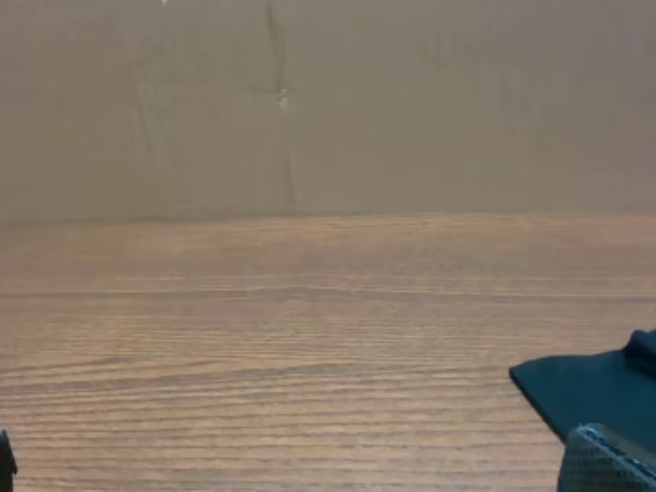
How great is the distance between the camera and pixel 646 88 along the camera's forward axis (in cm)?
55.6

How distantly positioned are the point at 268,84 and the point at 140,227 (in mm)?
218

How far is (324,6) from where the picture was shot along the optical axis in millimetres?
542

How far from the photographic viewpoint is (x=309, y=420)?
364mm

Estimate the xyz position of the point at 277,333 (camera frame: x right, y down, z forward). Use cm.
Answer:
(-4.0, 6.7, 45.1)

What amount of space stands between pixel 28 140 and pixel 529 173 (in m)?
0.537

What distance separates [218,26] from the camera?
1.827ft

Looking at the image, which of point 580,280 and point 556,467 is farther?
point 580,280

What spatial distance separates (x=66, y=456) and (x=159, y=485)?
0.223ft

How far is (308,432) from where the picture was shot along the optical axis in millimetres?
355

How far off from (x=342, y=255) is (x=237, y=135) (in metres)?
0.171

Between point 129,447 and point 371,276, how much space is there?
0.817ft

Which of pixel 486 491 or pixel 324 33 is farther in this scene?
pixel 324 33

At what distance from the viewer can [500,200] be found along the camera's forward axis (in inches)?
24.42

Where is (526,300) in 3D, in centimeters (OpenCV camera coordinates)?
(15.3, 4.2, 47.1)

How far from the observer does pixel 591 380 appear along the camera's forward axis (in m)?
0.377

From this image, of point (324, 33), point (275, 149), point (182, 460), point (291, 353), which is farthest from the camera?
point (275, 149)

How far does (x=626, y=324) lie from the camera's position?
0.436 meters

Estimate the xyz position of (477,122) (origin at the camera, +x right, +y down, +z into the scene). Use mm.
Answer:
(144, -120, 584)

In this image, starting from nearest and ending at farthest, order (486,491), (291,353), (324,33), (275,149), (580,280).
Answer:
(486,491) < (291,353) < (580,280) < (324,33) < (275,149)

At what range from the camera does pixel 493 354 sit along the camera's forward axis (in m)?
0.412

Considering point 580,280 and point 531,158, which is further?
point 531,158

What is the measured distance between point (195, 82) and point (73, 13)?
0.445 feet
